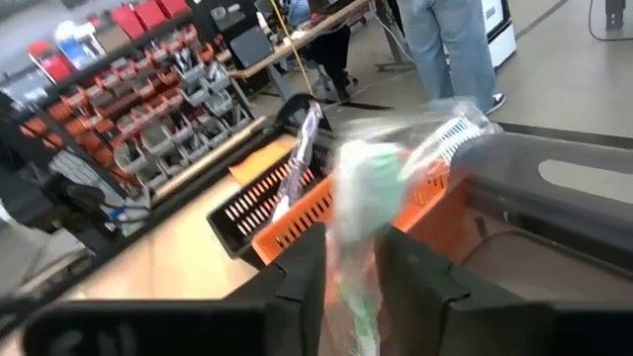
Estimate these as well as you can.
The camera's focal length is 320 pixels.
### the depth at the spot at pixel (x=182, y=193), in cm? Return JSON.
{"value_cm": 57}

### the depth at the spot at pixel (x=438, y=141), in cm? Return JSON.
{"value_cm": 24}

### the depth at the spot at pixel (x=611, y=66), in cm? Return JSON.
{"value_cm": 161}

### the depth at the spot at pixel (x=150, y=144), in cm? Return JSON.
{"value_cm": 195}

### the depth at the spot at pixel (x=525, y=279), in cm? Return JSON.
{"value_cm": 20}

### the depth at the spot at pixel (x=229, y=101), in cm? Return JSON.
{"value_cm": 202}

